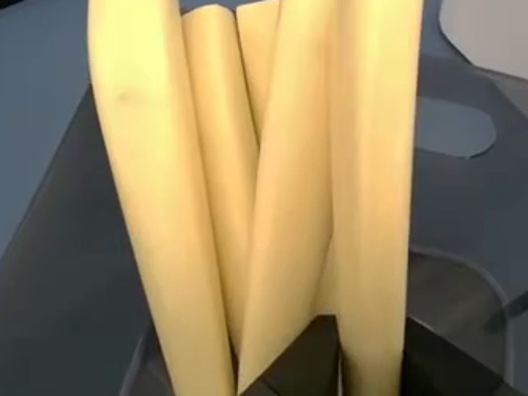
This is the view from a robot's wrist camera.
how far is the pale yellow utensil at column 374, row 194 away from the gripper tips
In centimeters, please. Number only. 4.2
